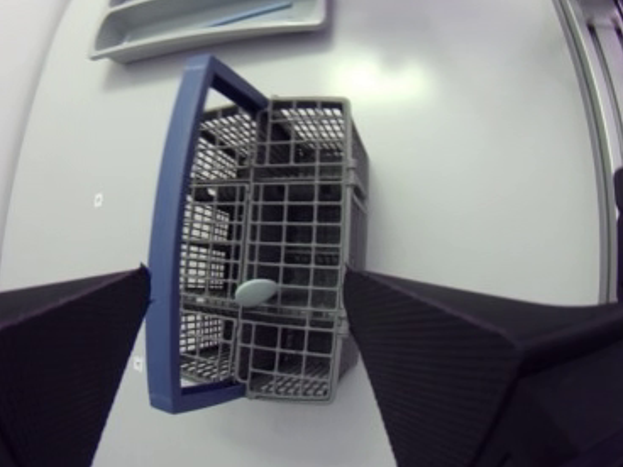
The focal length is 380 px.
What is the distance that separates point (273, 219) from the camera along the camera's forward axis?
27.6 cm

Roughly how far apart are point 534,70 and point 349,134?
9.94 inches

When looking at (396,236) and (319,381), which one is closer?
(319,381)

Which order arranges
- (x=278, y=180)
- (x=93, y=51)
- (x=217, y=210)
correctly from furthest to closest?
(x=93, y=51), (x=217, y=210), (x=278, y=180)

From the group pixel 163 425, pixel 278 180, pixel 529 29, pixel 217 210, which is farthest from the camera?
pixel 163 425

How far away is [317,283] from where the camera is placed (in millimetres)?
262

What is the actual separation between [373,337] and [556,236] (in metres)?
0.320

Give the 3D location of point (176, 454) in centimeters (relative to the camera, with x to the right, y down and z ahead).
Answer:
(-14.8, 27.7, 39.4)

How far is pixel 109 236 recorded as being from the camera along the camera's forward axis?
1.516ft

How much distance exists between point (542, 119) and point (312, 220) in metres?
0.271

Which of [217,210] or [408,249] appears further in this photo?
[408,249]

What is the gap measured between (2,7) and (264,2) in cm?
55.5

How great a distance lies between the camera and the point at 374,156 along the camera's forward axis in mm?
380

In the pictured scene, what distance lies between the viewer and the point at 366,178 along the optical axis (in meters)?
0.361

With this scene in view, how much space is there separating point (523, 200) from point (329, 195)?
0.207 m

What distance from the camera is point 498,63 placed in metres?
0.351

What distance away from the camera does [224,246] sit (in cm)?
28.4

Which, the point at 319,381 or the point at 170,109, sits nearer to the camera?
the point at 319,381

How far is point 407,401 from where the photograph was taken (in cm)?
7.9

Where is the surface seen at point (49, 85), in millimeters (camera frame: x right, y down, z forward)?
(-487, -270, 558)

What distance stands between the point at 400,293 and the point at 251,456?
15.02 inches

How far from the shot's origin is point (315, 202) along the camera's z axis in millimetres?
264

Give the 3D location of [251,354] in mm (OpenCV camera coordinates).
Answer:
(-40, 86, 261)
